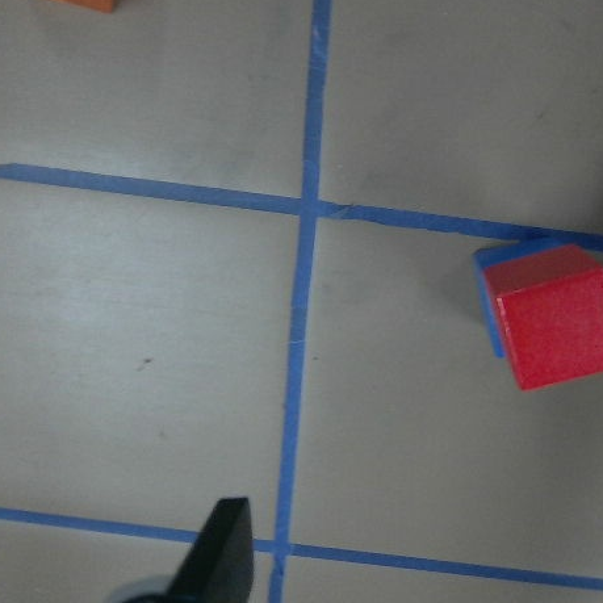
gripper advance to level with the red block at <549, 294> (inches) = 4
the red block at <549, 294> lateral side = right
